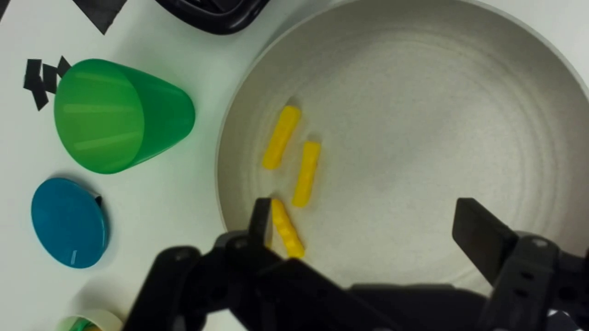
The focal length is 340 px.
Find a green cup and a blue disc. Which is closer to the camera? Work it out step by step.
Green cup: at (125, 114), depth ~ 22.0 cm
Blue disc: at (66, 213), depth ~ 34.5 cm
Compare the depths: 22.0 < 34.5
Closer: green cup
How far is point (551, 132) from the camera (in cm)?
20.9
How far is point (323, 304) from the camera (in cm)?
8.2
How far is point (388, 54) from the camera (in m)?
0.234
